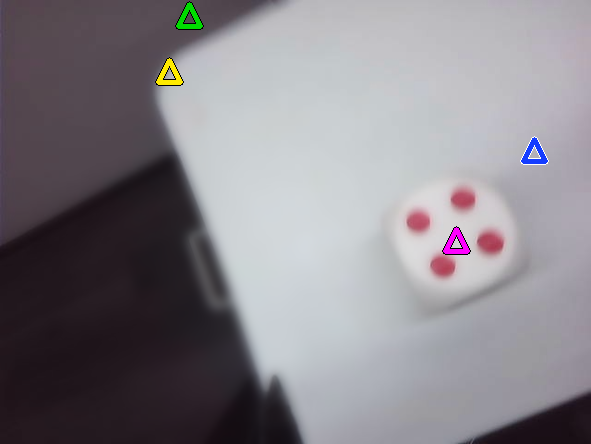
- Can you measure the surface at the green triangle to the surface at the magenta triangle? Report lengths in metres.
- 0.769 m
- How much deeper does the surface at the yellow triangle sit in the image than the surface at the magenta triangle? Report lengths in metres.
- 0.214 m
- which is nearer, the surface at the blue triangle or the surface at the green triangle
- the surface at the blue triangle
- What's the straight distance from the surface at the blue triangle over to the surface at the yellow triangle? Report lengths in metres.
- 0.387 m
